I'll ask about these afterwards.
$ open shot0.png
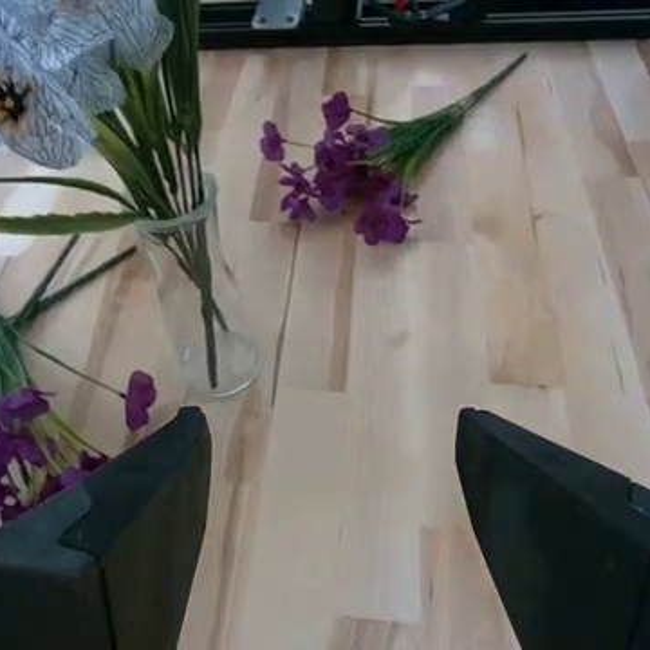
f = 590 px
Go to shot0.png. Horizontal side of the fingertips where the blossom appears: left
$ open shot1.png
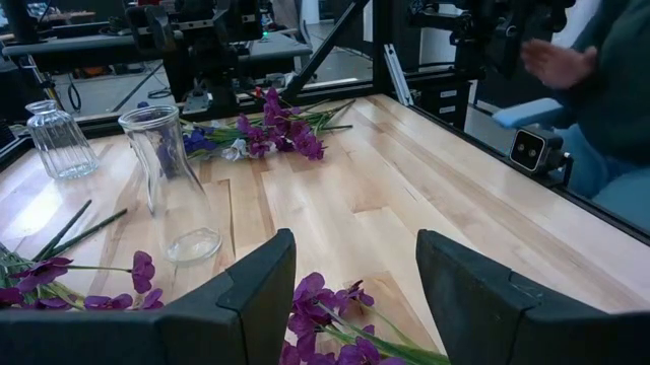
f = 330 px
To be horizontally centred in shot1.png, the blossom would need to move right.
